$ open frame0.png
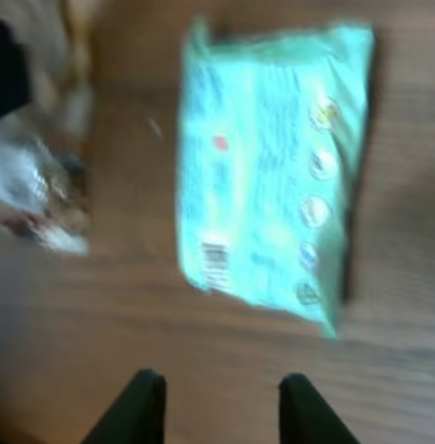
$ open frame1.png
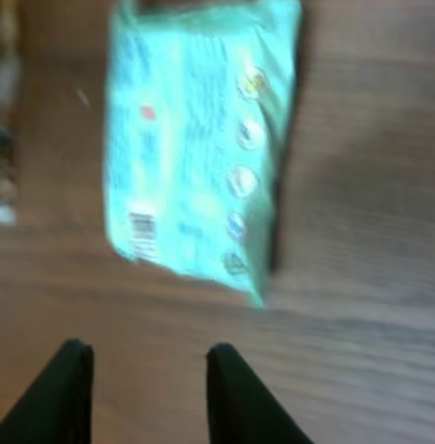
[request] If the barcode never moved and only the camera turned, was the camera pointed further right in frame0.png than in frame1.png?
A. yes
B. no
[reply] B
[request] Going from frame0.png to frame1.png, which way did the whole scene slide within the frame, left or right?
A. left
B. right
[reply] A
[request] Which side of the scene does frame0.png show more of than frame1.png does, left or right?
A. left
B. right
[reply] A
